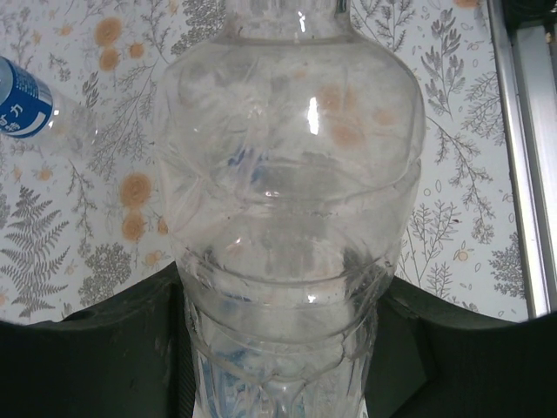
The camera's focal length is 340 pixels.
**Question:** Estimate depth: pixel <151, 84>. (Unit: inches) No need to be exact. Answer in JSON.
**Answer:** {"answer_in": 16}

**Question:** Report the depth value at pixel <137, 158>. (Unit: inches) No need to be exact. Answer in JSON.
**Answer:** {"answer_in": 15}

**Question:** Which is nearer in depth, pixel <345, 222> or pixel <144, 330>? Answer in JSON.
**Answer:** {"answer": "pixel <144, 330>"}

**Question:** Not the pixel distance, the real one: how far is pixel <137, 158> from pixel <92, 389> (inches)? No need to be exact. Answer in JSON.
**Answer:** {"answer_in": 14}

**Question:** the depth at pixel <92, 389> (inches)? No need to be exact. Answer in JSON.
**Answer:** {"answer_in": 2}

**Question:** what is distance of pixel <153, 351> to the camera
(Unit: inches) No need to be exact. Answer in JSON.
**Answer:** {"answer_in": 3}

